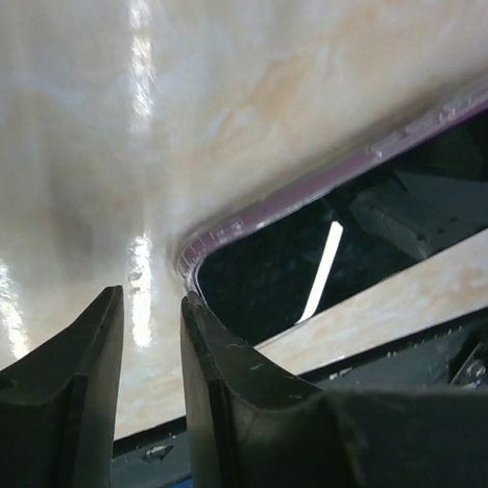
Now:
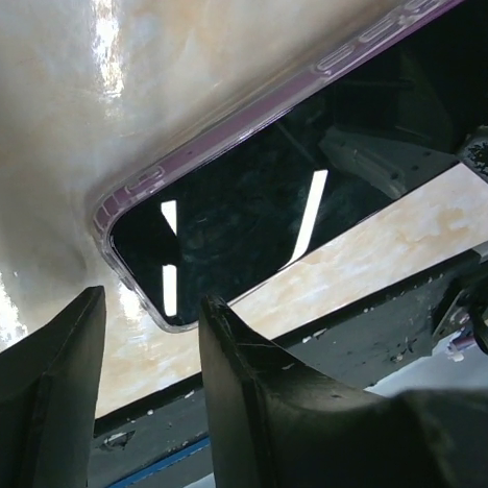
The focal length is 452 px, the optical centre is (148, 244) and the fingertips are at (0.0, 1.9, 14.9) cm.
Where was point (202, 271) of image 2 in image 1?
[259, 306]
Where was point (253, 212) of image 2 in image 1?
[307, 260]
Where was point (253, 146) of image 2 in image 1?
[314, 206]
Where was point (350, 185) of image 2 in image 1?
[383, 244]
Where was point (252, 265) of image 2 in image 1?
[300, 305]
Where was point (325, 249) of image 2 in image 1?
[358, 296]
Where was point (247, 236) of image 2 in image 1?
[299, 280]
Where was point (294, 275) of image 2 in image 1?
[330, 317]
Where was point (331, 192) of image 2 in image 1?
[369, 248]
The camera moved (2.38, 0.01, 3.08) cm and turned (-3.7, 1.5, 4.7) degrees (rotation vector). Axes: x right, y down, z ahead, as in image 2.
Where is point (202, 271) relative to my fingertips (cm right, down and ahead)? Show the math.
Same point in image 1: (259, 306)
Lens distortion: small
Corrected for the turn = (259, 306) rotated by (3.7, -1.5, -4.7) degrees = (249, 268)
Disparity in x = 249 - 202 = 47 px
Pixels from centre = 249 - 148 = 101 px
Depth = (focal length · move right - pixels from centre · move ahead) / disparity = (452 · 2.38 - 101 · 3.08) / 47 = (1075.76 - 311.08) / 47 = 764.68 / 47 = 16.3 cm
Right of the camera = (x - centre x) · depth / focal length = (202 - 148) · 16.3 / 452 = 1.9 cm
Down from the camera = (y - centre y) · depth / focal length = (271 - 244) · 16.3 / 452 = 1.0 cm
Offset = (right, down, depth) - fingertips = (1.9, 1.0, 16.3) - (0.0, 1.9, 14.9) = (1.9, -0.9, 1.4) cm
Is that point where the fingertips would close? no
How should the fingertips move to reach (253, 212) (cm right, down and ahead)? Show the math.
Same point in image 1: (307, 260)
Lens distortion: small
Corrected for the turn = (307, 260) rotated by (3.7, -1.5, -4.7) degrees = (294, 218)
Disparity in x = 294 - 253 = 41 px
Pixels from centre = 294 - 148 = 146 px
Depth = (focal length · move right - pixels from centre · move ahead) / disparity = (452 · 2.38 - 146 · 3.08) / 41 = (1075.76 - 449.68) / 41 = 626.08 / 41 = 15.3 cm
Right of the camera = (x - centre x) · depth / focal length = (253 - 148) · 15.3 / 452 = 3.6 cm
Down from the camera = (y - centre y) · depth / focal length = (212 - 244) · 15.3 / 452 = -1.1 cm
Offset = (right, down, depth) - fingertips = (3.6, -1.1, 15.3) - (0.0, 1.9, 14.9) = (3.6, -3.0, 0.4) cm
Is that point where the fingertips would close? no
